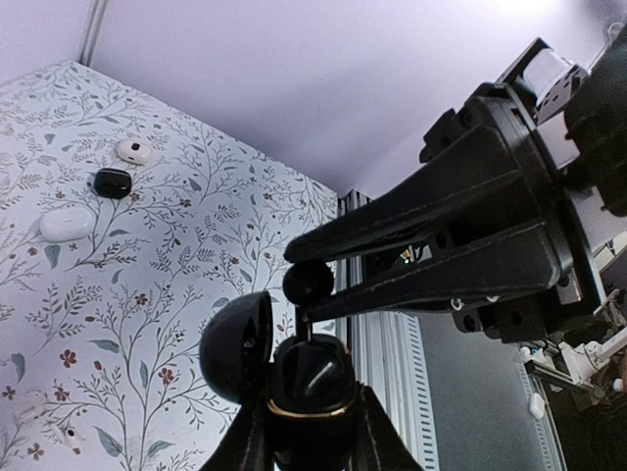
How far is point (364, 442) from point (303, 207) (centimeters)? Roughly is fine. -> About 56 cm
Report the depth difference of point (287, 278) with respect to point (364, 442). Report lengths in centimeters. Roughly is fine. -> About 4 cm
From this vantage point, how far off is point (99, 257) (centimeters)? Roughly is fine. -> About 32 cm
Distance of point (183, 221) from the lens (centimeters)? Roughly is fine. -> About 43 cm
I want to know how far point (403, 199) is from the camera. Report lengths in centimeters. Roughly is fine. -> About 10 cm
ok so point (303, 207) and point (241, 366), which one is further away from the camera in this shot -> Point (303, 207)
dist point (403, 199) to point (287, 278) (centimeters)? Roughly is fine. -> About 4 cm
